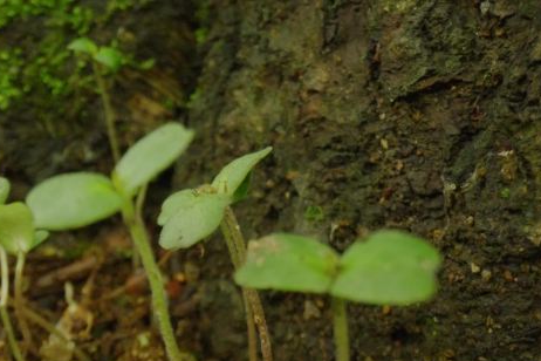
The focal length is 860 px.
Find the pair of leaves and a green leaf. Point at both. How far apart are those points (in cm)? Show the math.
Pair of leaves: pixel (346, 272), depth ≈ 15.3 cm
Green leaf: pixel (388, 270), depth ≈ 14.9 cm
Difference across the image ≈ 0.6 cm
Depth difference = 15.3 - 14.9 = 0.4 cm
Straight-line distance = √(difference across the image² + depth difference²) = √(0.6² + 0.4²) = 0.7 cm
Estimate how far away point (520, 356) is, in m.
0.203
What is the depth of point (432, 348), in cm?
22.1
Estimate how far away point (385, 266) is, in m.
0.149
